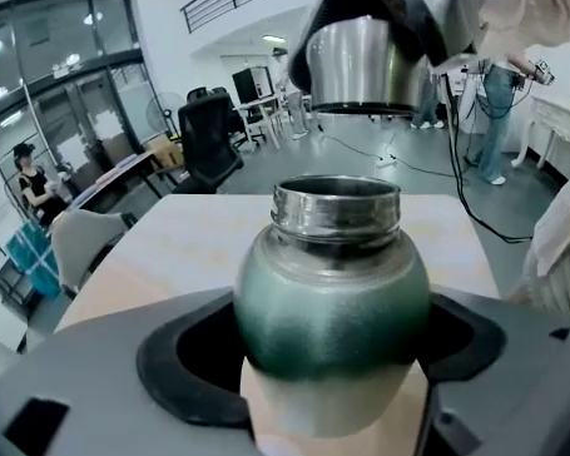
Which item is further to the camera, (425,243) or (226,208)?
(226,208)

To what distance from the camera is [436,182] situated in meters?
1.306

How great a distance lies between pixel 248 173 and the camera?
2.386m

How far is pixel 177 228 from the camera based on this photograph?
39.0 centimetres

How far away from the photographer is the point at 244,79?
218.9 centimetres

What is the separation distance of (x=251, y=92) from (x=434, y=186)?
2.607 meters

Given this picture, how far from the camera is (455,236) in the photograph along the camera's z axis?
7.29 inches

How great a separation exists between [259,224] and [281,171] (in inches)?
77.27

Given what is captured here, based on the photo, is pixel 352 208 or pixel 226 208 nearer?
pixel 352 208

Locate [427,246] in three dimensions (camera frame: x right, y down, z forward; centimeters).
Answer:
(17.4, 2.9, 19.5)

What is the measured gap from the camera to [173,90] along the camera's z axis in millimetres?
3517

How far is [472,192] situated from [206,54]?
253.70 inches

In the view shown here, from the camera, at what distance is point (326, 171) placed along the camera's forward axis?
6.251 ft

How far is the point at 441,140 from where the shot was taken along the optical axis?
172.7cm

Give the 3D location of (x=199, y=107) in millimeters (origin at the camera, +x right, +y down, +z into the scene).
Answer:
(-545, -692, 985)

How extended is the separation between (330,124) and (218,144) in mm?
2583

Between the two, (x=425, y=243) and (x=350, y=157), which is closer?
(x=425, y=243)
